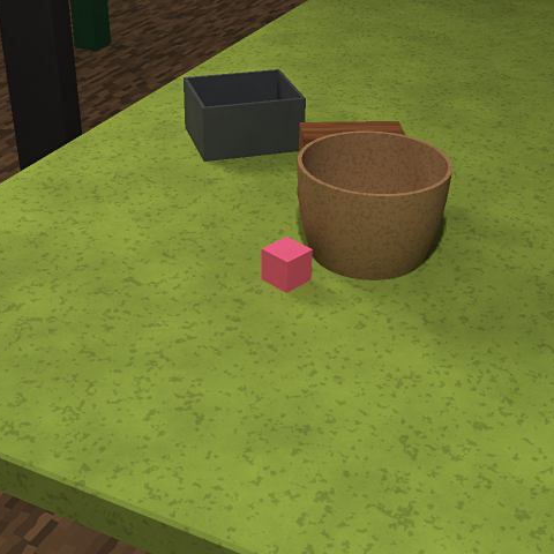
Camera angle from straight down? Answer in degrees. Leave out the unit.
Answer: 58
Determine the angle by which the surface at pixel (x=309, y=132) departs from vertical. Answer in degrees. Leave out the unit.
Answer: 89
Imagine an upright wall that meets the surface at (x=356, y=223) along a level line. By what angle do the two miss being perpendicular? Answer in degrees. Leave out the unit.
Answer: 85
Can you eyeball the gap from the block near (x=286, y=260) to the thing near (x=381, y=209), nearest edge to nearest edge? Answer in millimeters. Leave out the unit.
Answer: 11
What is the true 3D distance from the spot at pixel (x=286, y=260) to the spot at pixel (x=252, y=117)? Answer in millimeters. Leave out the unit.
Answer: 219
